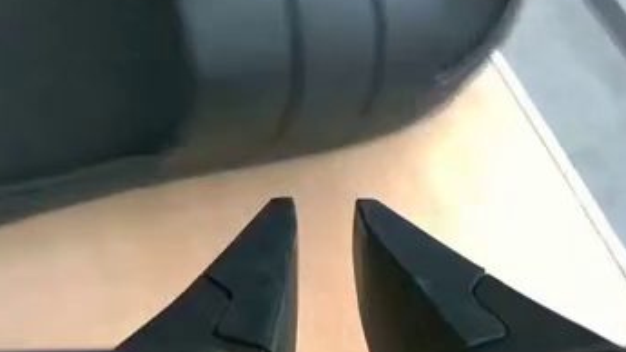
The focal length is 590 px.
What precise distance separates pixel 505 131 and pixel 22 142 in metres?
0.148

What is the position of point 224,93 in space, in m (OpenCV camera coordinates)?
(-0.020, -0.018, 0.128)

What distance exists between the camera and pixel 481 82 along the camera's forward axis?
0.206m

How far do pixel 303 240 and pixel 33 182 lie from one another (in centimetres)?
7.5

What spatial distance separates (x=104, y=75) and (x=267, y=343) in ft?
0.361

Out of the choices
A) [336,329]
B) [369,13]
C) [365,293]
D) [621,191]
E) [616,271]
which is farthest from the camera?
[621,191]

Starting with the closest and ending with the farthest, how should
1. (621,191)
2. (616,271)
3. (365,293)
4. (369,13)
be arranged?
(365,293), (369,13), (616,271), (621,191)

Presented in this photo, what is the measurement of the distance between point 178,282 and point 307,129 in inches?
2.20

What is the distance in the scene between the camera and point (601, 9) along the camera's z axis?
1488 mm

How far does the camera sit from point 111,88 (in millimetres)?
150

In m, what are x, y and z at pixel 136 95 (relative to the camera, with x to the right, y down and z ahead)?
(-0.046, -0.021, 0.151)

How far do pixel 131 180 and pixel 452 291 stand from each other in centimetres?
10.1

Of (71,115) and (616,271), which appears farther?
(616,271)

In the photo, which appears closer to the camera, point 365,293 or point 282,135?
point 365,293

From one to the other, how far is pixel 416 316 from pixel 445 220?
4.46 inches

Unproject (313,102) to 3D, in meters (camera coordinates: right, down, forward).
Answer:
(0.000, -0.018, 0.141)

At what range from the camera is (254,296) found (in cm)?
7.0

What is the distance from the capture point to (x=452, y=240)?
0.184m

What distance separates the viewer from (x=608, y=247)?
193 mm

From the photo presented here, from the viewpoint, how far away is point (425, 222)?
0.184m

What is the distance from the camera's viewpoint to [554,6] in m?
1.459

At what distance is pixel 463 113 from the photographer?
0.200 m
